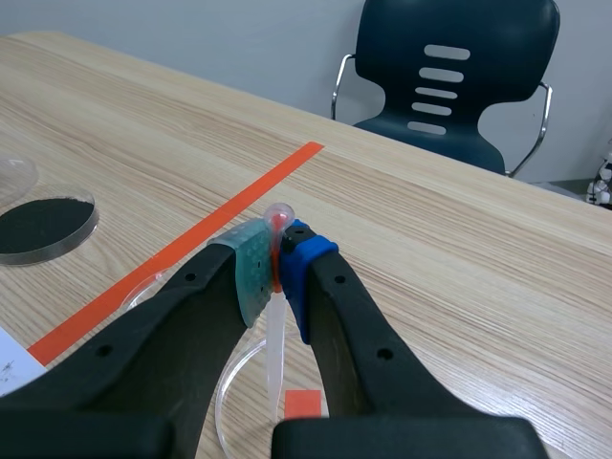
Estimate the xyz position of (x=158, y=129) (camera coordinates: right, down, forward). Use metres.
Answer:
(-0.183, -0.117, 0.443)

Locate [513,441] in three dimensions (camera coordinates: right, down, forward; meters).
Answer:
(0.023, 0.024, 0.041)

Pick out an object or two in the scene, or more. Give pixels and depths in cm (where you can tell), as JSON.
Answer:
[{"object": "clear pipette", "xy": [275, 357]}, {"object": "petri dish", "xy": [247, 387], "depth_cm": 21.9}]

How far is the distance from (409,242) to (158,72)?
0.48 meters

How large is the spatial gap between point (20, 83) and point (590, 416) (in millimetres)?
725

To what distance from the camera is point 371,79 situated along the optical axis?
1.01 m

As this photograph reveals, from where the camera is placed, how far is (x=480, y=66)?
0.90m

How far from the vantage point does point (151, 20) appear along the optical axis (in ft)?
3.07

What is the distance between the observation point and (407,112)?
1.06 metres

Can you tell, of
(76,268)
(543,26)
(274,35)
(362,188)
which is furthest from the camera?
(274,35)

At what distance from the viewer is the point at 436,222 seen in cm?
33.9

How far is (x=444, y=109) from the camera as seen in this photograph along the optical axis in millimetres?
1037

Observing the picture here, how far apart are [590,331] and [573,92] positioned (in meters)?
1.24

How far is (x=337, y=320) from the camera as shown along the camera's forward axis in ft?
0.25

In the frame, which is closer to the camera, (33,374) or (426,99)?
(33,374)

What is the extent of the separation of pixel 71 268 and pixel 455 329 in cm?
28.5

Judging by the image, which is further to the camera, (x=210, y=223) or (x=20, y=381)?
(x=210, y=223)

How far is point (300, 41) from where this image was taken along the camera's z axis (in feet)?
3.31
